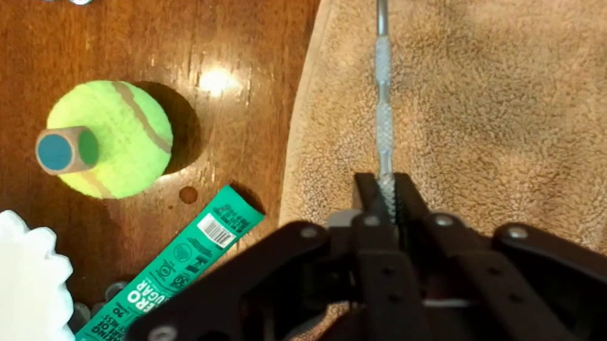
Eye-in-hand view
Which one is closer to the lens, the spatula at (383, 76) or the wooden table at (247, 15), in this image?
the spatula

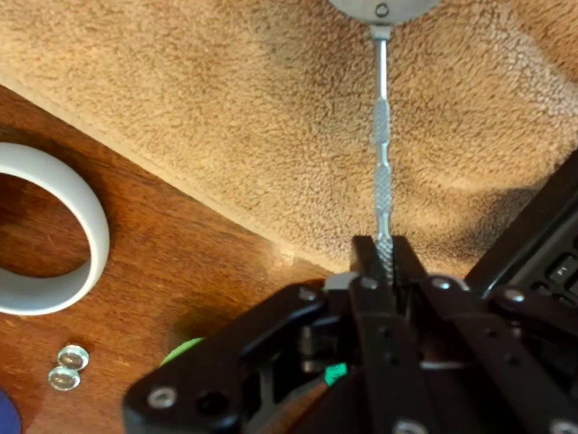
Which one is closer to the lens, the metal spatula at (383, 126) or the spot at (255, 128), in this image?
the metal spatula at (383, 126)

